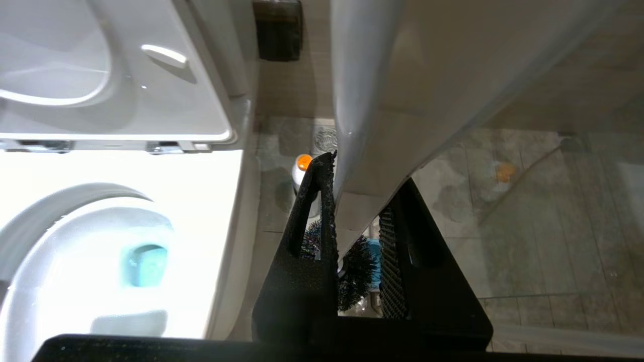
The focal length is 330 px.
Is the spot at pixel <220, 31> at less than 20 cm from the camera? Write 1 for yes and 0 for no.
0
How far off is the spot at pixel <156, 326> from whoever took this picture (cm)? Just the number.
54.2
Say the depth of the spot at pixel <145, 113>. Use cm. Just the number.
41.6
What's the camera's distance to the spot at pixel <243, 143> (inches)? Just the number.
19.6
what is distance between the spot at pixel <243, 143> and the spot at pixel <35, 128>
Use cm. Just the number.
28.0
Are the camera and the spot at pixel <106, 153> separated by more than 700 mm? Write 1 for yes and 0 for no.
0
